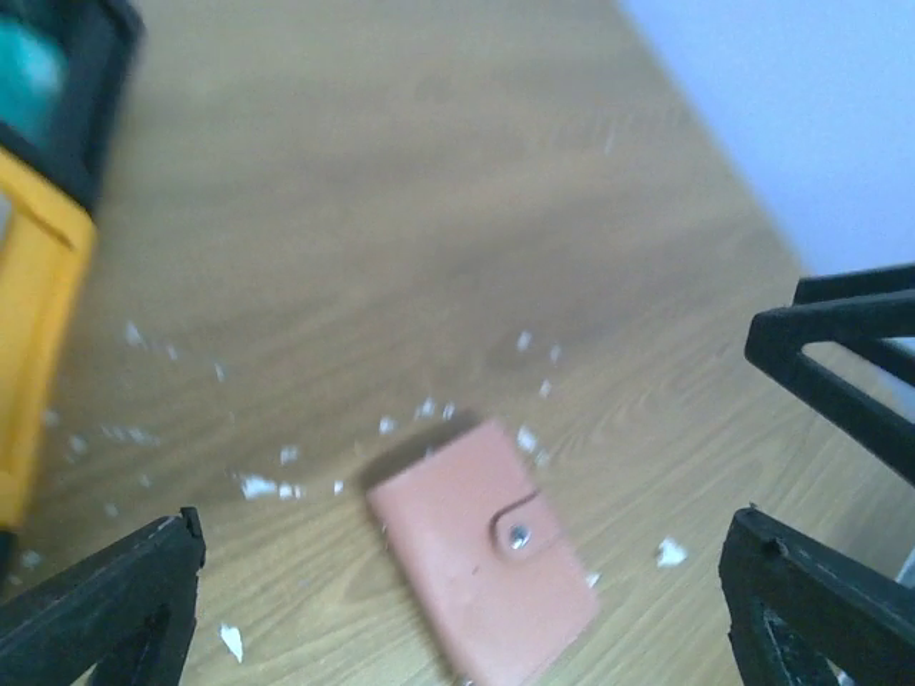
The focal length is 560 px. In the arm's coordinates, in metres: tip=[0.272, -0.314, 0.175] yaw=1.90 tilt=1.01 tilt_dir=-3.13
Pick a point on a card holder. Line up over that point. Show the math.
Card holder: pixel (488, 558)
Spot straight below the gripper: (282, 605)
Error right in the image ≈ 0.084 m
Error up in the image ≈ 0.020 m
Image right, in the arm's axes = (cos(yaw), sin(yaw)) = (cos(1.90), sin(1.90)) = (-0.323, 0.946)
Image up, in the arm's axes = (-sin(yaw), cos(yaw)) = (-0.946, -0.323)
Move = error right × image right + error up × image up = 0.084 × (-0.323, 0.946) + 0.020 × (-0.946, -0.323) = (-0.046, 0.073) m
New position = tip + move = (0.272, -0.314) + (-0.046, 0.073) = (0.226, -0.241) m
Distance to move = √((-0.046)² + 0.073²) = 0.086 m
Lined up already (within 0.02 m)? 0.086 ≥ 0.02, so no
